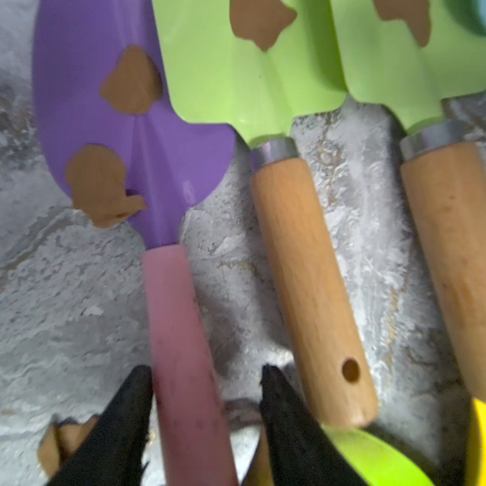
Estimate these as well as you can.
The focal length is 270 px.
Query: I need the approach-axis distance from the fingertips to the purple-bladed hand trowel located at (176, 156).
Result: 0.045 m
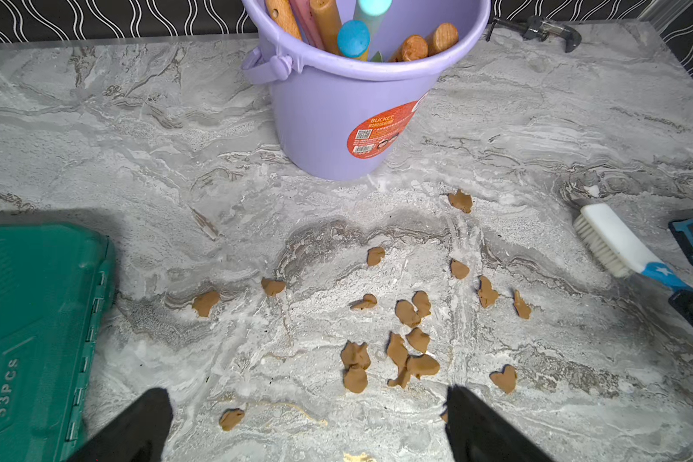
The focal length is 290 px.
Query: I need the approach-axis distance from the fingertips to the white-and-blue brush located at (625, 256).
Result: 0.219 m
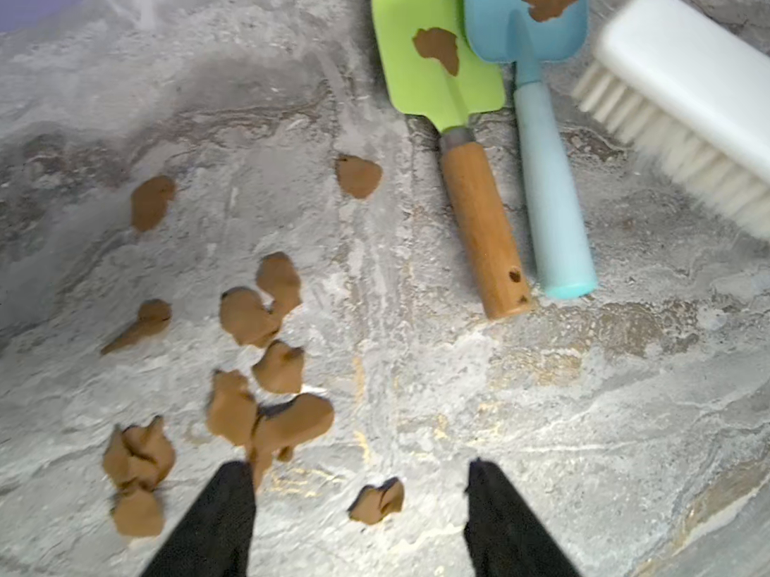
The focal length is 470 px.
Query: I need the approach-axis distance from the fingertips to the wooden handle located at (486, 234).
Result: 0.133 m
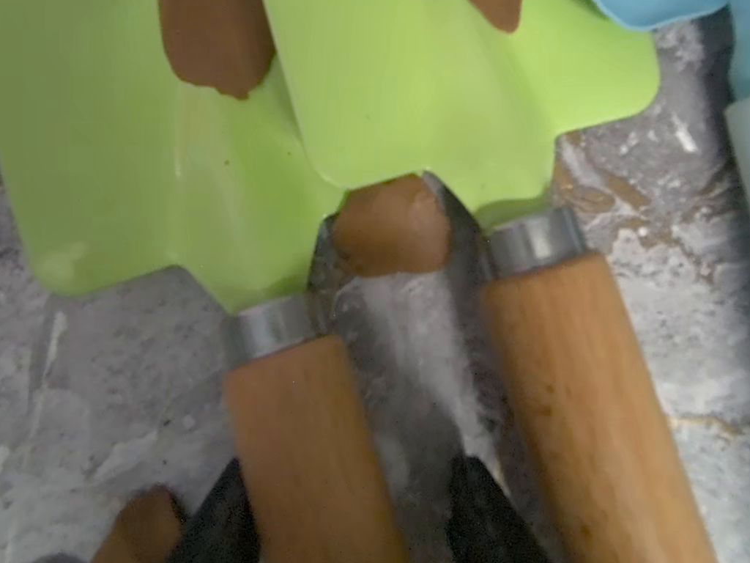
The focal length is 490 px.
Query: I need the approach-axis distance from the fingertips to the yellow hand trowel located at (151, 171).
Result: 0.020 m
